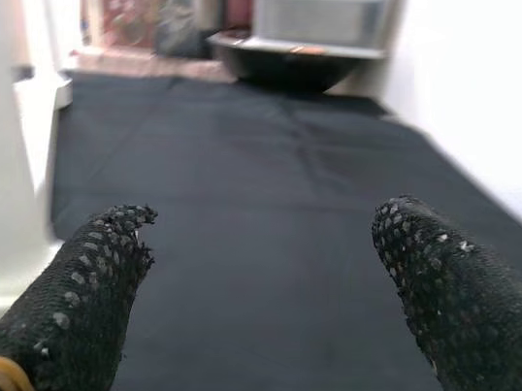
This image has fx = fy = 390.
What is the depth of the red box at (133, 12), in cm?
106.7
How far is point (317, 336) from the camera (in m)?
0.23
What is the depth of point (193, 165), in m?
0.44
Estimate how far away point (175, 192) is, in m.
0.37
